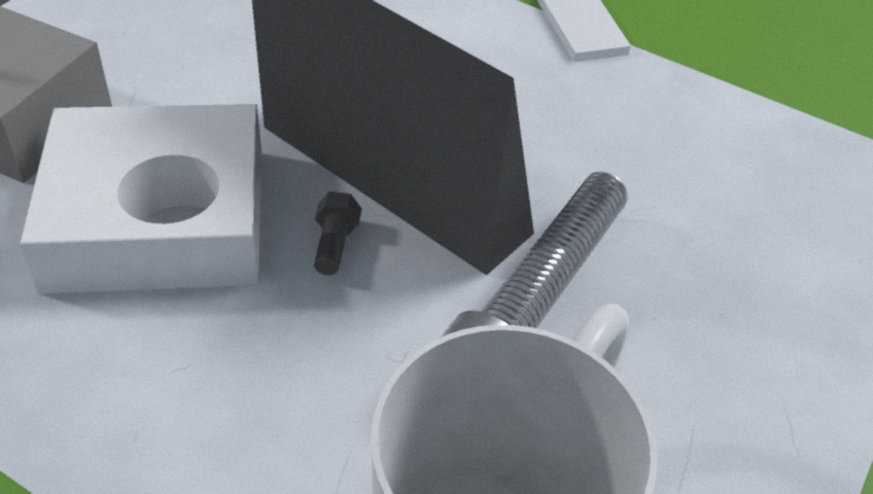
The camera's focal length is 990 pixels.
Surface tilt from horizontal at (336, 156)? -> approx. 90°
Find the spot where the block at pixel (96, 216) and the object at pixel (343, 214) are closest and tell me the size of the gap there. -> approx. 2 cm
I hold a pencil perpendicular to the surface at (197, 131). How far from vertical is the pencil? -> approx. 0°
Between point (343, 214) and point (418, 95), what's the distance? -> approx. 6 cm
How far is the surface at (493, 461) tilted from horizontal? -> approx. 84°
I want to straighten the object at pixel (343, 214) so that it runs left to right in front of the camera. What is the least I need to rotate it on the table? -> approx. 85°
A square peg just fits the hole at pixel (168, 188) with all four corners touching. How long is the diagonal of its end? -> approx. 4 cm
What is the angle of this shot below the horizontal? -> approx. 47°
